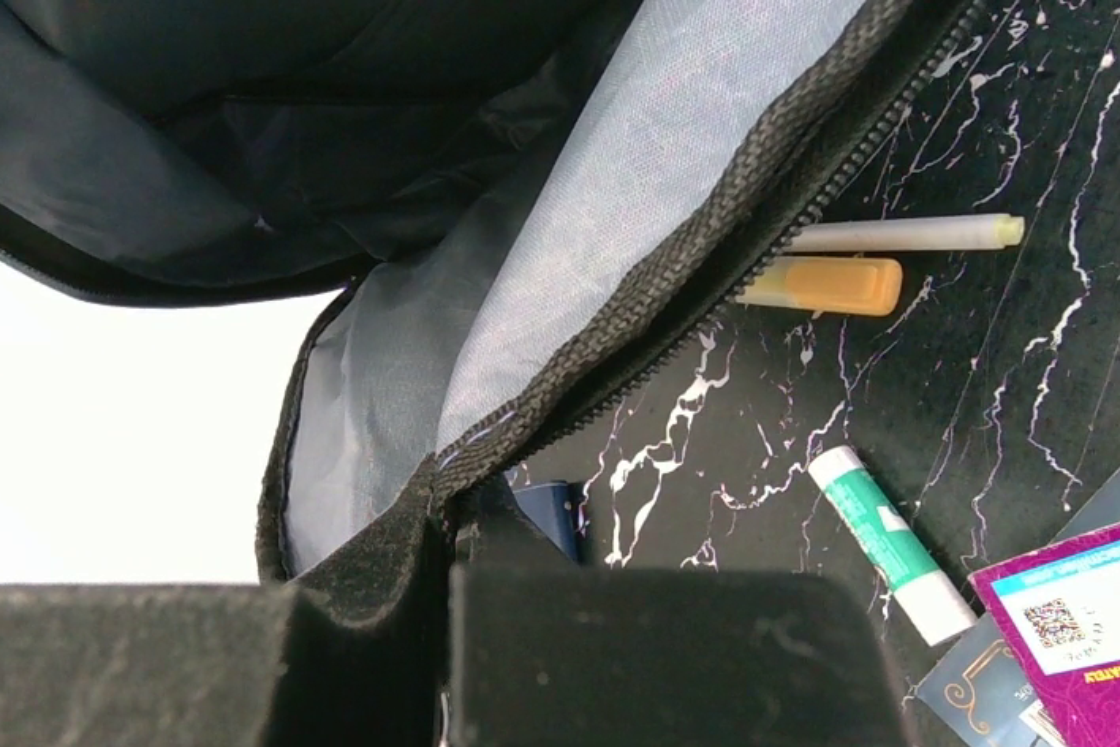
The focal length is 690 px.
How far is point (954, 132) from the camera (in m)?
0.28
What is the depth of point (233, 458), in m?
0.70
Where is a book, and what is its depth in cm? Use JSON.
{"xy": [1073, 597], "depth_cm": 19.8}
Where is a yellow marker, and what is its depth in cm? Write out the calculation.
Position in the image: (845, 285)
Opposite edges: (818, 309), (819, 259)
Size in pixels = sqrt((819 - 818)^2 + (309 - 259)^2) = 50 px
Actual size ≈ 2.3 cm
Distance from the camera = focal length * actual size / size in pixels = 690 * 2.3 / 50 = 31.7 cm
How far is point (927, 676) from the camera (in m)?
0.25
